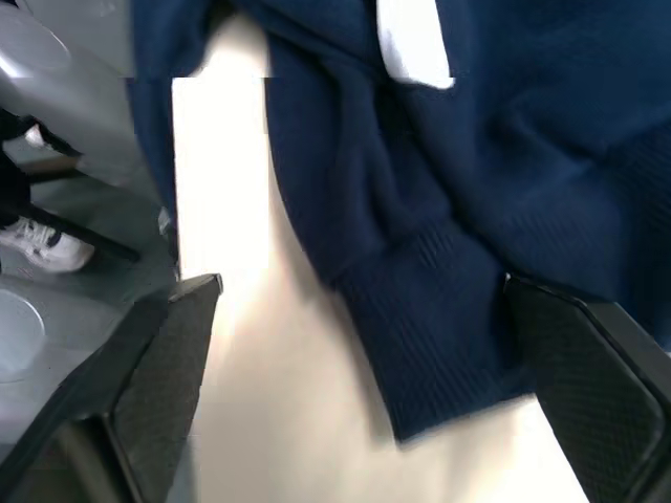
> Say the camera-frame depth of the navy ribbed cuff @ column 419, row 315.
9.4 centimetres
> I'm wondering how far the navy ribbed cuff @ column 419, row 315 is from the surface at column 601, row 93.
6.8 centimetres
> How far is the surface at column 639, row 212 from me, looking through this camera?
9.7 centimetres
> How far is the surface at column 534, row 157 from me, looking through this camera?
9.9 centimetres
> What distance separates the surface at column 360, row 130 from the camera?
10.7 centimetres
